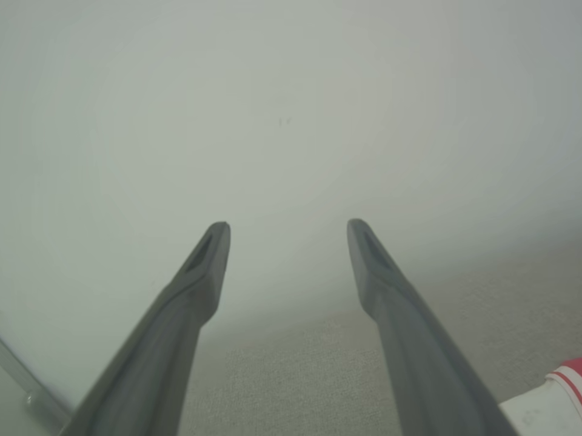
Estimate the camera's range to the spot at pixel (x=5, y=227).
49.2 centimetres
Estimate the camera's range to the spot at pixel (x=153, y=78).
43.2 centimetres
Estimate the camera's range to the spot at pixel (x=450, y=267).
57.5 centimetres
Estimate the camera's range to the spot at pixel (x=296, y=376).
33.5 centimetres
Estimate the camera's range to the spot at pixel (x=61, y=179).
47.2 centimetres
Estimate the camera's range to the spot at pixel (x=483, y=168).
51.1 centimetres
